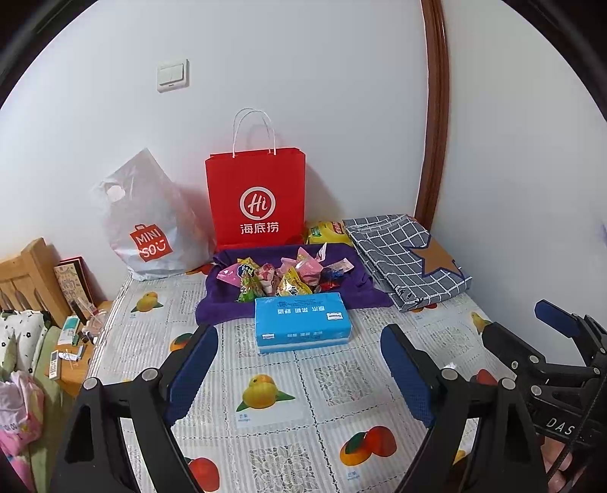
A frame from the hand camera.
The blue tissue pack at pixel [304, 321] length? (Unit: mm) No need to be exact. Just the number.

151

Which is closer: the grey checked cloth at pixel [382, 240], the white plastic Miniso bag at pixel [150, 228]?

white plastic Miniso bag

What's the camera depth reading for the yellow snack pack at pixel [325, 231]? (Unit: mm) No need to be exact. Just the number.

650

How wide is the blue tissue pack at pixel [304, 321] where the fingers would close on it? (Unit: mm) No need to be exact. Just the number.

93

